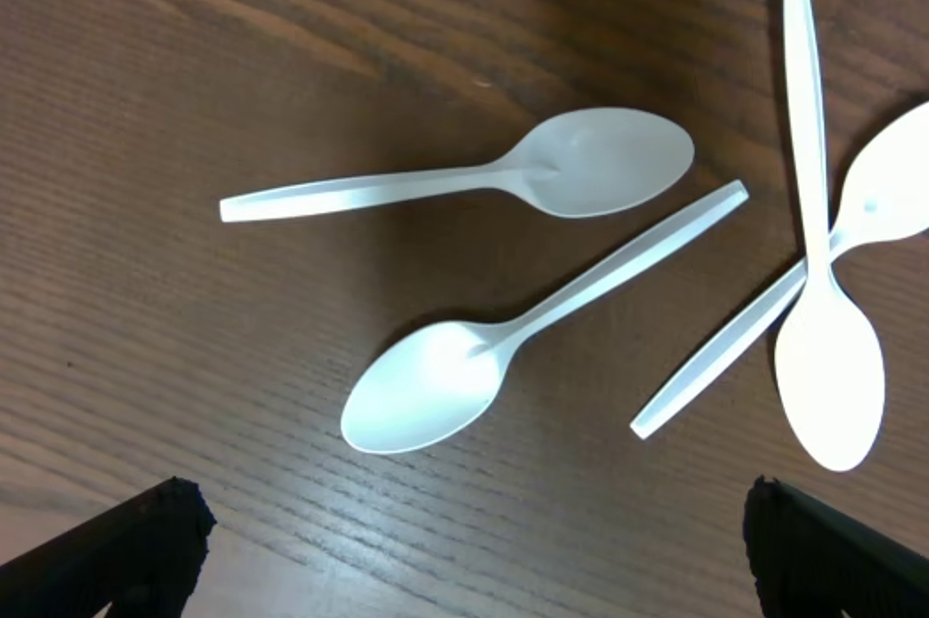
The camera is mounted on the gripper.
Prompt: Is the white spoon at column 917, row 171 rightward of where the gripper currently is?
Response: yes

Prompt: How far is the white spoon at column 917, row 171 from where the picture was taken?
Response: 0.203 metres

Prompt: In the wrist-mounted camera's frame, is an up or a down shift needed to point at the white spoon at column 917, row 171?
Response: up

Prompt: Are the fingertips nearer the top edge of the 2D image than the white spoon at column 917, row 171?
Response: no

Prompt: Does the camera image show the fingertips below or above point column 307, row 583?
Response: above

